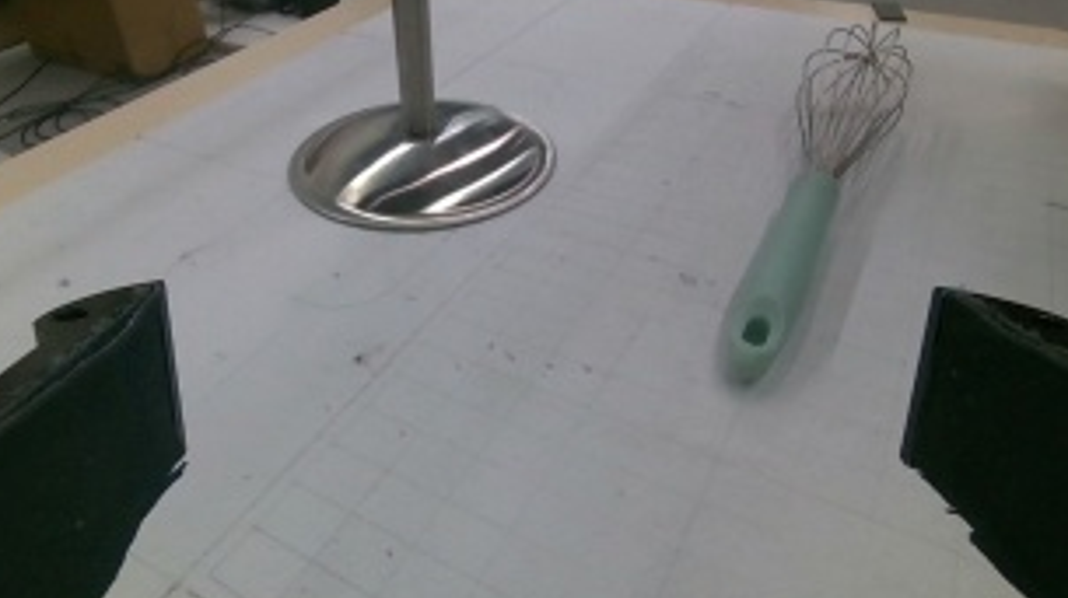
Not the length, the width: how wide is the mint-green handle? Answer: 2.2 cm
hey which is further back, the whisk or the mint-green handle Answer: the whisk
